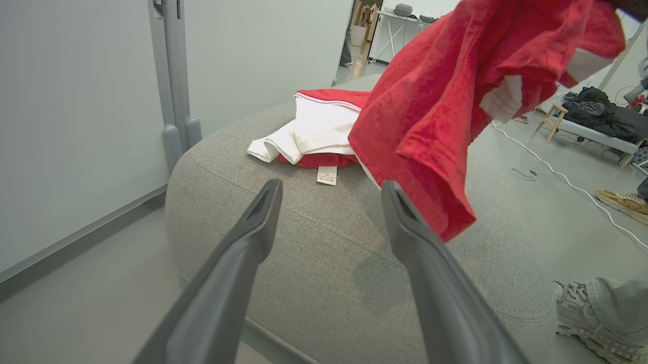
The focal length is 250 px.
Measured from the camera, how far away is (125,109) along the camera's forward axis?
475 mm

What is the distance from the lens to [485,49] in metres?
0.165

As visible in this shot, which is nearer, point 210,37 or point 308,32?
point 210,37

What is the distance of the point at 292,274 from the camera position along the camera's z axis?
0.931 ft

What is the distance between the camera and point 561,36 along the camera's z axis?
0.132 metres

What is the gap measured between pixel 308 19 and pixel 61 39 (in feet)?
2.562

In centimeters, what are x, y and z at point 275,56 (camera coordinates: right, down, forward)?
(-17.0, -40.1, 84.5)

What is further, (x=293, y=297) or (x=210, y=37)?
(x=210, y=37)

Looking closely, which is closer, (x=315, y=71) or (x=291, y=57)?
(x=291, y=57)

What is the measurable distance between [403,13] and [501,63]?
363.5 centimetres

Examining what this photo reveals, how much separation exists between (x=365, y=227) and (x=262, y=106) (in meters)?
0.738

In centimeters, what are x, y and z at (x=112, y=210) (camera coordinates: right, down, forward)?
(-46.9, 8.3, 52.6)

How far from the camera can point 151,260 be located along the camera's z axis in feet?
1.748

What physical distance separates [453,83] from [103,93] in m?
0.561

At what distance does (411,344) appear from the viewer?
25.4 cm

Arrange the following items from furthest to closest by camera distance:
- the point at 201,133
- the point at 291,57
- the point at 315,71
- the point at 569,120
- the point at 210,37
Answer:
the point at 569,120
the point at 315,71
the point at 291,57
the point at 201,133
the point at 210,37

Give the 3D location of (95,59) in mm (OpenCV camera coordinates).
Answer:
(-389, -192, 397)

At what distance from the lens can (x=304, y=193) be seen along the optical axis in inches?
11.94

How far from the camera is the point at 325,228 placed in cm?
28.0

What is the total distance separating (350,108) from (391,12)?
11.681 ft

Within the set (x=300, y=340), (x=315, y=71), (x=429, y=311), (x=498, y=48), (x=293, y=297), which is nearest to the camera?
(x=429, y=311)

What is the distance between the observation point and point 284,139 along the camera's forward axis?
1.004 feet

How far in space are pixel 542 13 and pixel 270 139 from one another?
259 millimetres
